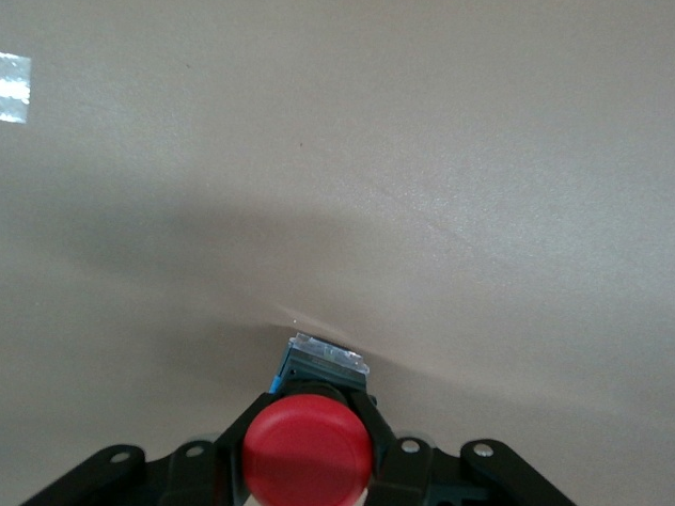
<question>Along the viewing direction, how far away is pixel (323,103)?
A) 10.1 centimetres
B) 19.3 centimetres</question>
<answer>B</answer>
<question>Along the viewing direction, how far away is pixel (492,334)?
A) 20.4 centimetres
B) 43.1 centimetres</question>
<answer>A</answer>
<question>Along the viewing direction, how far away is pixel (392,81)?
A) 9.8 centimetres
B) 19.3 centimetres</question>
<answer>B</answer>
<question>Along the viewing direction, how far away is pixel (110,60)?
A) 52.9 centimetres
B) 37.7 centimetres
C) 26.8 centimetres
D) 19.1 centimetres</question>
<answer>D</answer>
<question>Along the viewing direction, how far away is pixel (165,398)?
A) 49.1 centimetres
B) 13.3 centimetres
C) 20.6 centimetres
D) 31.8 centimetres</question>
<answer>C</answer>
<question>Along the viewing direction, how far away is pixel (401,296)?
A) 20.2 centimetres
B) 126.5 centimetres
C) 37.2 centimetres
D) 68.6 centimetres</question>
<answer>A</answer>
